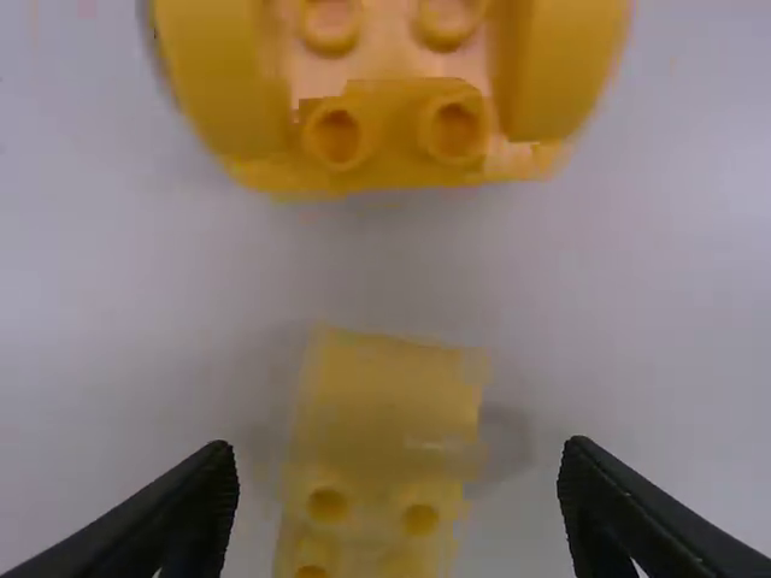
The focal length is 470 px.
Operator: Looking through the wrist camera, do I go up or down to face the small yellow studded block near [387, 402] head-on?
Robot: up
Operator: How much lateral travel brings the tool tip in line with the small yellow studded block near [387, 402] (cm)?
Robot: 0.2 to the left
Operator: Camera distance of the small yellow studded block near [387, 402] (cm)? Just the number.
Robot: 9.1
